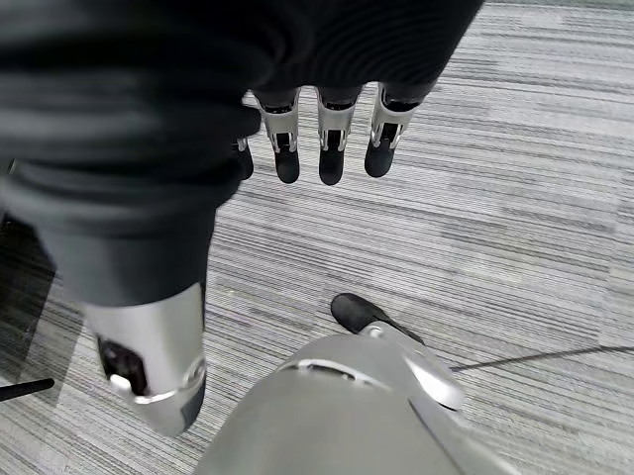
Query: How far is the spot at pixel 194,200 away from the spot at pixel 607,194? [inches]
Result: 28.5 inches
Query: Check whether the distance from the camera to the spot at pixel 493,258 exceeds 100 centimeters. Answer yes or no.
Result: no
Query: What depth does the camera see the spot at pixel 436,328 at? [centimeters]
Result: 56.0 centimeters
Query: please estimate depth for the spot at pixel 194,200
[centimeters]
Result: 5.8 centimeters
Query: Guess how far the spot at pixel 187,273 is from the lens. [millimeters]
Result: 66 millimeters
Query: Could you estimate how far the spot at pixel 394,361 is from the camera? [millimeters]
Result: 212 millimeters
